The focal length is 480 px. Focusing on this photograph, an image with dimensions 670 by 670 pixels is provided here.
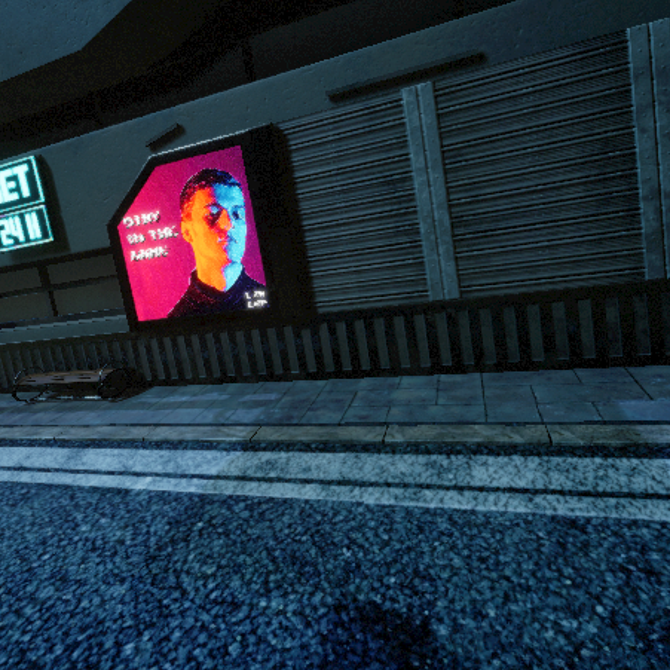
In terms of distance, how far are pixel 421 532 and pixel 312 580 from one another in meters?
0.72

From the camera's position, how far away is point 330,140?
4.94m

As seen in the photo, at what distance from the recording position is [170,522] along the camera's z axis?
3.45 metres

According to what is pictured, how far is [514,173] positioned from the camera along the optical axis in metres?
4.64

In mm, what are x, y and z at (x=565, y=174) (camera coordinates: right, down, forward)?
(2103, -1506, 4551)

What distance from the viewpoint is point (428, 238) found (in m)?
5.00

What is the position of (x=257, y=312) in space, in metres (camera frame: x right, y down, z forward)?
(-0.95, -0.29, 5.67)

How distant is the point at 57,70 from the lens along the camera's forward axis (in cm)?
581

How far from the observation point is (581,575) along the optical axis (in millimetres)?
2637

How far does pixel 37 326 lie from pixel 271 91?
201 inches

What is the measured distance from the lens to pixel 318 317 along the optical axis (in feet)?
18.2

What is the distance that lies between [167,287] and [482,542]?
4.67 m

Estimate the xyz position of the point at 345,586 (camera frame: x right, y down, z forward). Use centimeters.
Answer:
(4, 133, 272)

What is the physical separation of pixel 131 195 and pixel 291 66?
2.80 meters

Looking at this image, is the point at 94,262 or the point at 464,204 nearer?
the point at 464,204

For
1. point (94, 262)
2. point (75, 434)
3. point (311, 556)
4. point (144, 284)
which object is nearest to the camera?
point (311, 556)

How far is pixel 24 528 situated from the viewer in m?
3.59

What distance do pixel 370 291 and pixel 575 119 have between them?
8.13 ft

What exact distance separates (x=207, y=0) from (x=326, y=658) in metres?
7.04

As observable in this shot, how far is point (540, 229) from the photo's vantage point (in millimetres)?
4737

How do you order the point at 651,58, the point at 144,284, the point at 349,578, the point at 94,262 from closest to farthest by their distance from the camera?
1. the point at 349,578
2. the point at 651,58
3. the point at 144,284
4. the point at 94,262

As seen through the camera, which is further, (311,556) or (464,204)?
(464,204)

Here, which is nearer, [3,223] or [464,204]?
[464,204]
